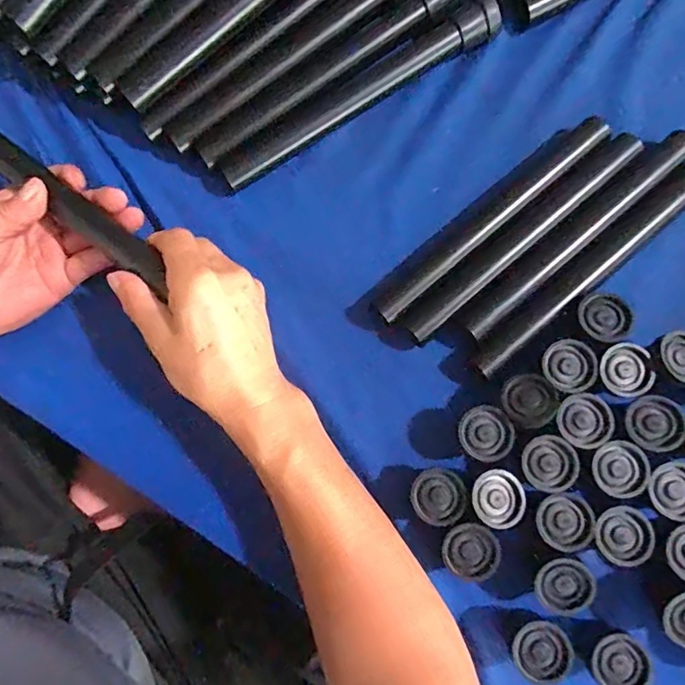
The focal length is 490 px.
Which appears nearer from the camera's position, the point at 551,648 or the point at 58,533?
the point at 551,648

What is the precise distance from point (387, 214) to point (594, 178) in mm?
153

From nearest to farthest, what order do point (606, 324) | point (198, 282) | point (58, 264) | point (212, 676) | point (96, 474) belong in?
point (198, 282), point (606, 324), point (58, 264), point (212, 676), point (96, 474)

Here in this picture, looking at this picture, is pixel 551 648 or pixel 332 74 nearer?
pixel 551 648

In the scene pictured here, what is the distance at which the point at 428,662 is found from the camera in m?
0.26

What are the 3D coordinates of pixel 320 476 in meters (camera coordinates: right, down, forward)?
(-0.014, 0.080, 0.294)

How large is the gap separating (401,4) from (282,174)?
0.538 ft

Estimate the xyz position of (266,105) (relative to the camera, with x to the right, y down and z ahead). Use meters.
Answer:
(-0.060, -0.188, 0.387)

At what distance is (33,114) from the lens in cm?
42.7

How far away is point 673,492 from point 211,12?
47.0cm

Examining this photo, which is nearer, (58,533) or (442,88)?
(442,88)

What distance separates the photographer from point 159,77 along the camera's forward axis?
1.229ft

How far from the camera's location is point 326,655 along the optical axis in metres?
0.29

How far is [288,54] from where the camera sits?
391mm

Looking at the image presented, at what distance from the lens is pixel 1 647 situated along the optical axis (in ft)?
0.98

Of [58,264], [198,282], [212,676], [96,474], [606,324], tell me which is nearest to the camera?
[198,282]

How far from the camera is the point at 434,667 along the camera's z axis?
0.860 ft

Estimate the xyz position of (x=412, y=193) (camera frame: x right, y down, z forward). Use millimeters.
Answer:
(55, -118, 387)

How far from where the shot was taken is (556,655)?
0.30 meters

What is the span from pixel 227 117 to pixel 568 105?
0.27 metres

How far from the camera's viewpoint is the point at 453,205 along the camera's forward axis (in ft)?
1.26

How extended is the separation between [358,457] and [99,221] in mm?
255

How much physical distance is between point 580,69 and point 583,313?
0.693 feet
